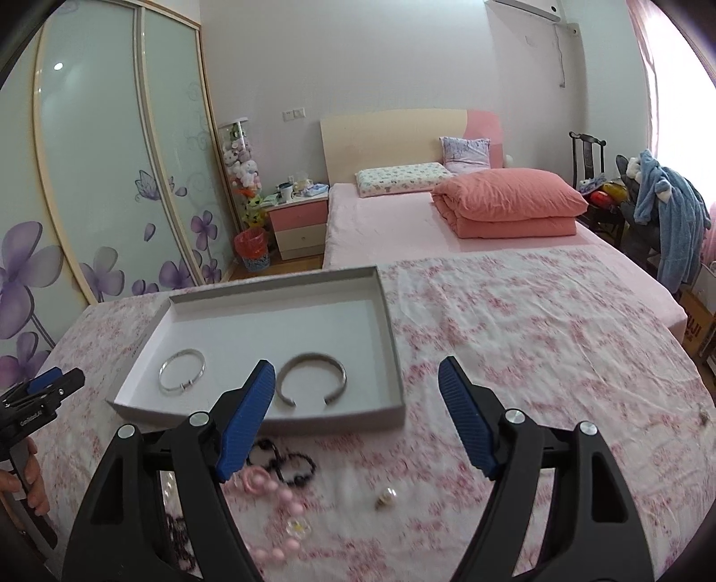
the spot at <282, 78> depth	163.5 cm
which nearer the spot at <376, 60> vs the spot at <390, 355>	the spot at <390, 355>
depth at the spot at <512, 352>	24.6 cm
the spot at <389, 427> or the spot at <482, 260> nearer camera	the spot at <389, 427>
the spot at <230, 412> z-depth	7.5 cm
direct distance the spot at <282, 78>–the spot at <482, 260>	218.7 cm
